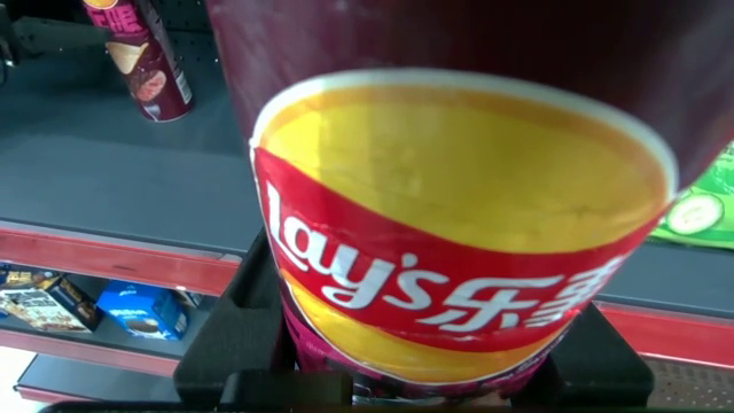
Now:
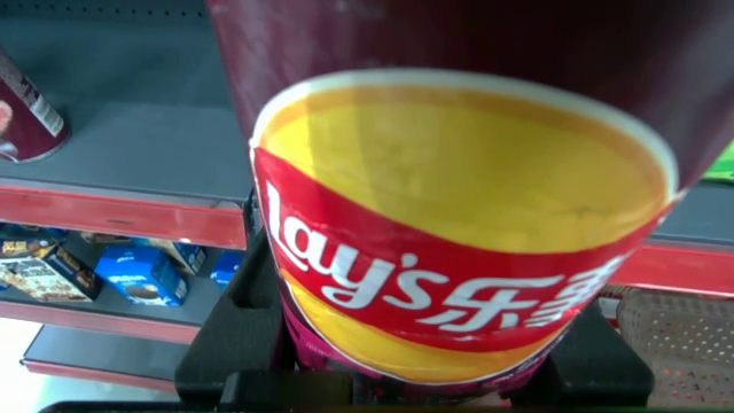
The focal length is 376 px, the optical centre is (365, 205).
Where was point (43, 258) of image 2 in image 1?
[46, 290]
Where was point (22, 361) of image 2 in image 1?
[15, 387]
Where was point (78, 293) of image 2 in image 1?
[78, 324]
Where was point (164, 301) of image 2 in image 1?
[163, 334]
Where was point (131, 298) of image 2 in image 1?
[130, 331]
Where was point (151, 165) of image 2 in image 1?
[157, 213]
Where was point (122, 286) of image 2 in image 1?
[122, 319]
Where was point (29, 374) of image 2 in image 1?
[21, 400]
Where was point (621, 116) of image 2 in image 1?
on the gripper
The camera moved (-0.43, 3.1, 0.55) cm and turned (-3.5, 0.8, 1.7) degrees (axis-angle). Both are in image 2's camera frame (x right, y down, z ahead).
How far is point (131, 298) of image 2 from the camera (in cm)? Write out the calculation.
In image 1: (130, 331)
Lens distortion: small
Without the rotation = (130, 331) rotated by (3.5, -0.8, -1.7) degrees = (131, 314)
Parallax in y = 314 − 298 = 16 px
Pixels from centre = 314 − 205 = 109 px
Depth = (focal length × move down − pixels from centre × move ahead) / parallax = (376 × 3.1 − 109 × 0.55) / 16 = (1165.6 − 59.95) / 16 = 1105.65 / 16 = 69.1 cm
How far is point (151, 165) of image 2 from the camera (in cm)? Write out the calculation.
In image 1: (157, 213)
Lens distortion: small
Without the rotation = (157, 213) rotated by (3.5, -0.8, -1.7) degrees = (150, 196)
Parallax in y = 196 − 165 = 31 px
Pixels from centre = 196 − 205 = -9 px
Depth = (focal length × move down − pixels from centre × move ahead) / parallax = (376 × 3.1 − (-9) × 0.55) / 31 = (1165.6 − (-4.95)) / 31 = 1170.55 / 31 = 37.8 cm
